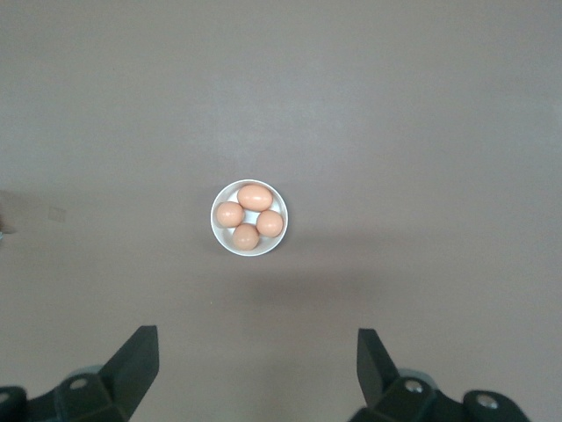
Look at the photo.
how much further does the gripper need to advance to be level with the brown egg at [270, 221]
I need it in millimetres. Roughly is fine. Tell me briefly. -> Estimated 359 mm.
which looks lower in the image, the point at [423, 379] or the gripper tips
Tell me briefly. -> The point at [423, 379] is lower in the image.
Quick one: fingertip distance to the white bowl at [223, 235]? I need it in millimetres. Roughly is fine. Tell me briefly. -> Close to 385 mm.
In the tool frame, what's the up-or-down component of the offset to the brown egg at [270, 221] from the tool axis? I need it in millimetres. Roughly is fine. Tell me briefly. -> A correction of 4 mm up.
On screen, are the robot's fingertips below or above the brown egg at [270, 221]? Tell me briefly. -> The robot's fingertips appear below the brown egg at [270, 221] in the frame.
